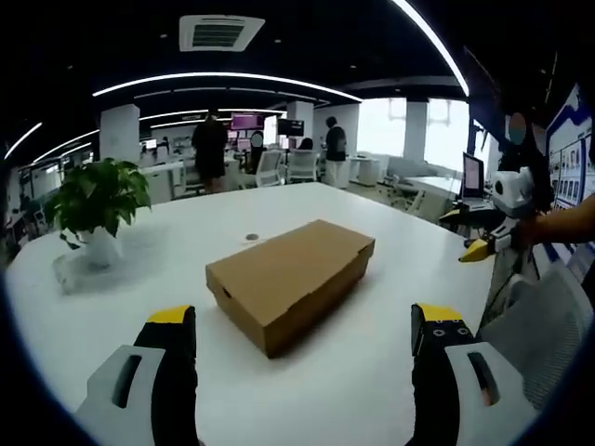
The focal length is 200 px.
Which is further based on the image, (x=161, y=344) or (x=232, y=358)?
(x=232, y=358)

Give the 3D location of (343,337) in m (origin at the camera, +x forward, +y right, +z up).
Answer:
(0.271, 0.063, -0.186)

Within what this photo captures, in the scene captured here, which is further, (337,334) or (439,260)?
(439,260)

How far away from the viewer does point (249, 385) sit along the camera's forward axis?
18.5cm

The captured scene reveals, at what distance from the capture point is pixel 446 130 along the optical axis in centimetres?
334.8

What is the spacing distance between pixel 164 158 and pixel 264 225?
521.6 centimetres

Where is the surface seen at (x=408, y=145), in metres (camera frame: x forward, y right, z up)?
(4.267, 2.672, 1.945)

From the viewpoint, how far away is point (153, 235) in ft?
1.747

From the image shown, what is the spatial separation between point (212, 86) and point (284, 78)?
1981 millimetres

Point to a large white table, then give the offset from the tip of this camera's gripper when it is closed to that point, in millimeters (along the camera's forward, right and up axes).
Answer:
(390, 232), offset (517, 305, 10)

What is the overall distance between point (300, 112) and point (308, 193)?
6.103m

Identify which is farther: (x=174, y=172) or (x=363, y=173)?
(x=363, y=173)

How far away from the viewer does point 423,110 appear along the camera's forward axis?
12.067 feet

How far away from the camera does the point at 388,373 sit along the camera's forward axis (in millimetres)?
199

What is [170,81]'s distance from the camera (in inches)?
113.49

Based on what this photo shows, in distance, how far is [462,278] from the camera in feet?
1.262

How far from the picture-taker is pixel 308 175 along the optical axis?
11.224 feet

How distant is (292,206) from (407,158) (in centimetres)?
468.6
